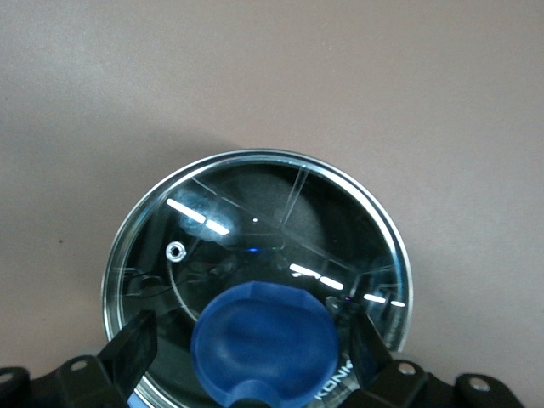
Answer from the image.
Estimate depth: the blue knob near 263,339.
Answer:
Around 13.4 cm.
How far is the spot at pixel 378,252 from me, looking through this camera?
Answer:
Approximately 19.0 cm.
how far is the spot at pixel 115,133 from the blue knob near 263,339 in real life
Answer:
Roughly 19.8 cm in a straight line.
